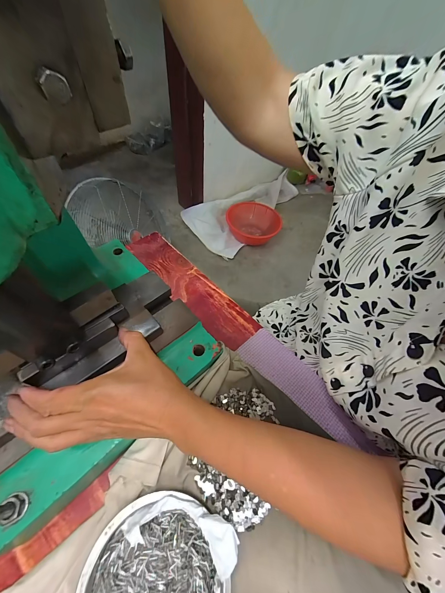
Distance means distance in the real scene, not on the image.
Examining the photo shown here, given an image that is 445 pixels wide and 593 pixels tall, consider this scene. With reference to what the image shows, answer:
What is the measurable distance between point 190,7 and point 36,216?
316 mm

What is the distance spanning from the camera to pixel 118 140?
2001 mm

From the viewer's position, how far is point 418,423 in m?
0.172

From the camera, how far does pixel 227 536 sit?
0.647ft

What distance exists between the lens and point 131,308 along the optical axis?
0.883 ft

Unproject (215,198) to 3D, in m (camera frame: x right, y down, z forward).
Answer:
(-0.053, -0.754, 1.753)

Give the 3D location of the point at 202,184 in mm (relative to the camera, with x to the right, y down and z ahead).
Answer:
(-135, -774, 1564)

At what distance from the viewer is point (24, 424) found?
18.1 cm

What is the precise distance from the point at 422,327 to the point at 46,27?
0.288 meters

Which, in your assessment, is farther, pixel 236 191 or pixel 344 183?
pixel 236 191

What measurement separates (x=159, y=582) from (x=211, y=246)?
1453mm

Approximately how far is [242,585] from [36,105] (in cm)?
38.2

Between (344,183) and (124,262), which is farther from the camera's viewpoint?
(124,262)

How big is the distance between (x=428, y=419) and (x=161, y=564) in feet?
0.862

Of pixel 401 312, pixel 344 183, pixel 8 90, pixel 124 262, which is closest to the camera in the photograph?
pixel 8 90

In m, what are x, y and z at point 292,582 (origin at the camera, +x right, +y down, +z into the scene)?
(0.065, 0.264, 0.210)

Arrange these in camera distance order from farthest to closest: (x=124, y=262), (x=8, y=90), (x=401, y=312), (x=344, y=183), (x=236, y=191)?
(x=236, y=191), (x=124, y=262), (x=344, y=183), (x=401, y=312), (x=8, y=90)

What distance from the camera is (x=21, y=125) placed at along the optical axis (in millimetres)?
107

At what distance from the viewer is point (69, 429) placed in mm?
185

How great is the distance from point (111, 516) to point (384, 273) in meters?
0.360

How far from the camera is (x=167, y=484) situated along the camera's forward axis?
236mm

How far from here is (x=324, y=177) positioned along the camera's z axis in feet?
0.893

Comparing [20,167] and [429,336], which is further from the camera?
[429,336]
